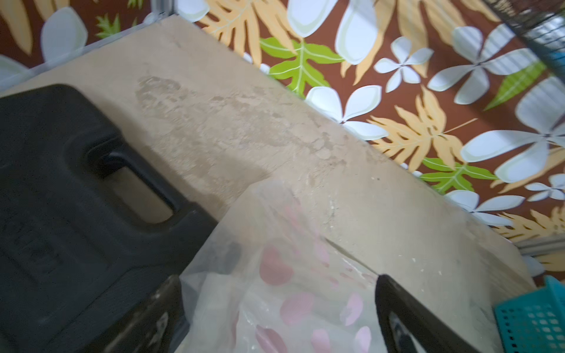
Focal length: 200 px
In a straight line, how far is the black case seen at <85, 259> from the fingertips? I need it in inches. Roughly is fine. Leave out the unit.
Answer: 6
